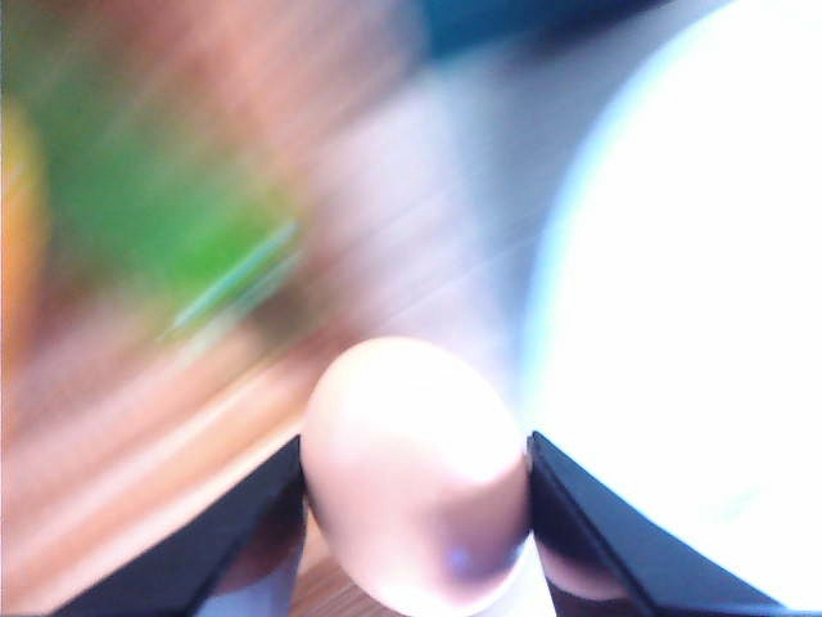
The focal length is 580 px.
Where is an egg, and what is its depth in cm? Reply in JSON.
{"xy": [418, 468], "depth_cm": 9.1}
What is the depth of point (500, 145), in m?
0.243
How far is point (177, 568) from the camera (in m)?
0.074
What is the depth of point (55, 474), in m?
0.175
